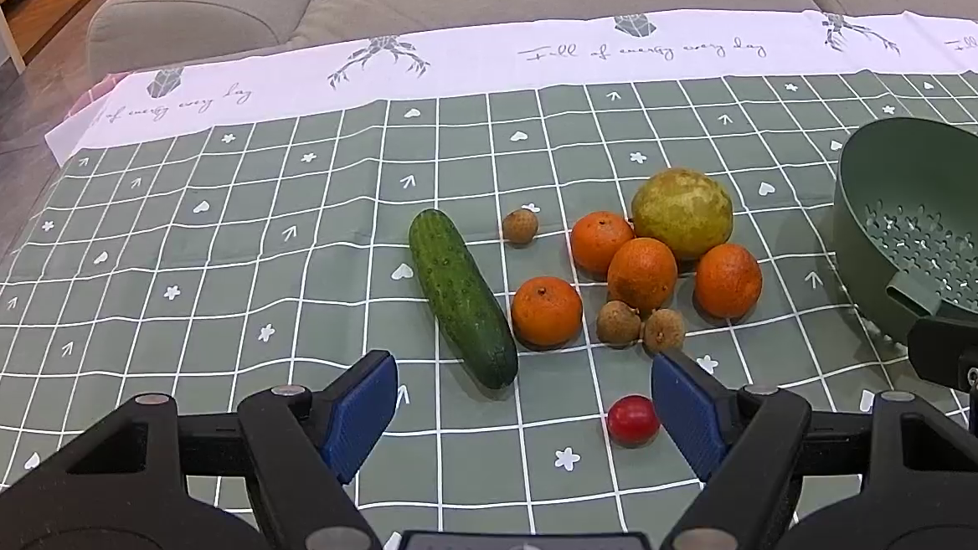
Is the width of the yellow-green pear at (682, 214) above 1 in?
Yes.
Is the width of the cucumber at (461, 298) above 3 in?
No.
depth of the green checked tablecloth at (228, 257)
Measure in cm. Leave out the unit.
45
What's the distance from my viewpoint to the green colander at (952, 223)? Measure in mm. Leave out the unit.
422
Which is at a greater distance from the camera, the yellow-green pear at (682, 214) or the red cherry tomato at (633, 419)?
yellow-green pear
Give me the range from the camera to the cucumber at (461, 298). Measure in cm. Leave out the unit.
37
